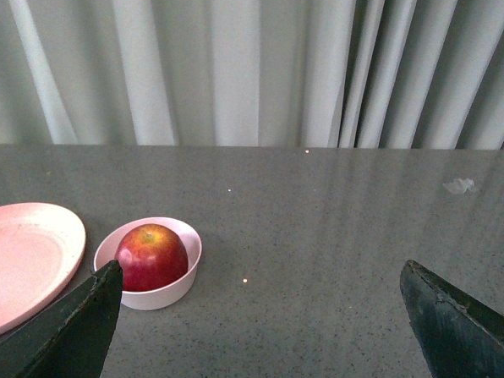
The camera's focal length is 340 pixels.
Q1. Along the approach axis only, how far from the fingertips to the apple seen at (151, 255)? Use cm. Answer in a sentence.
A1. The fingertips would draw even with the apple seen at (151, 255) after a forward move of 19.6 cm.

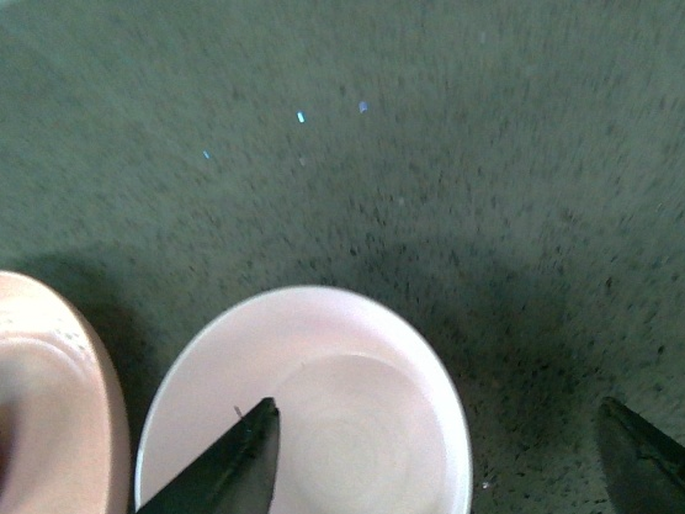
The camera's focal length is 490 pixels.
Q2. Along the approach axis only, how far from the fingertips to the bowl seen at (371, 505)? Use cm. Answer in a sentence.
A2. The fingertips would draw even with the bowl seen at (371, 505) after a forward move of 4.7 cm.

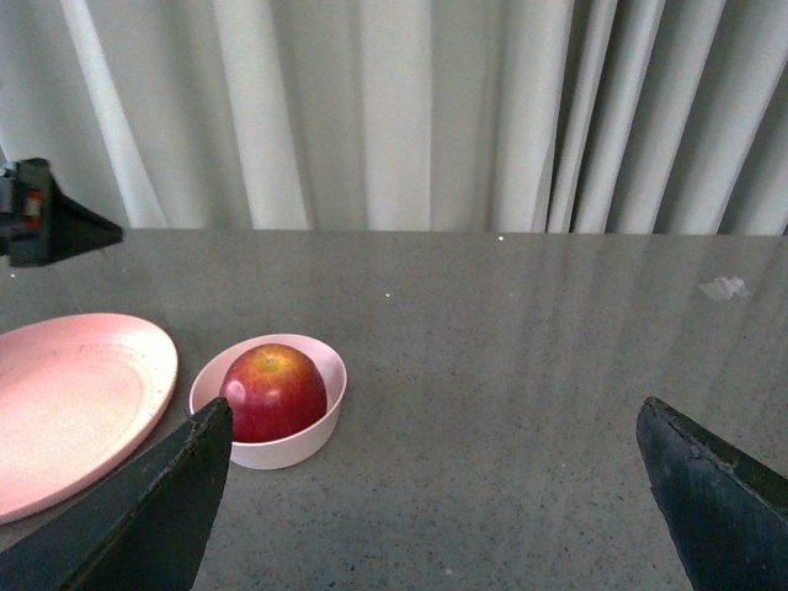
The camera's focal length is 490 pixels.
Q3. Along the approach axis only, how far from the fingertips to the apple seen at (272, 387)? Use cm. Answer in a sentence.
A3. The fingertips would draw even with the apple seen at (272, 387) after a forward move of 19.7 cm.

